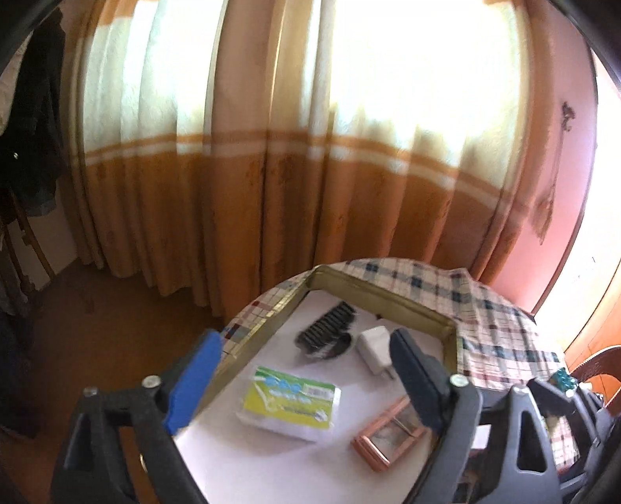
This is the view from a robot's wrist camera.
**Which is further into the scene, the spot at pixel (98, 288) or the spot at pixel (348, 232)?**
The spot at pixel (98, 288)

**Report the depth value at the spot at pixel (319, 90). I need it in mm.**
506 mm

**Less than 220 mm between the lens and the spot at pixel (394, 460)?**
Yes

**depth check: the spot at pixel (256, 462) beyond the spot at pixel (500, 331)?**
No

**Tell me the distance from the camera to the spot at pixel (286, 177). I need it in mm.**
665 mm

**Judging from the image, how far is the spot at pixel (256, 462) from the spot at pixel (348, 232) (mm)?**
647 mm

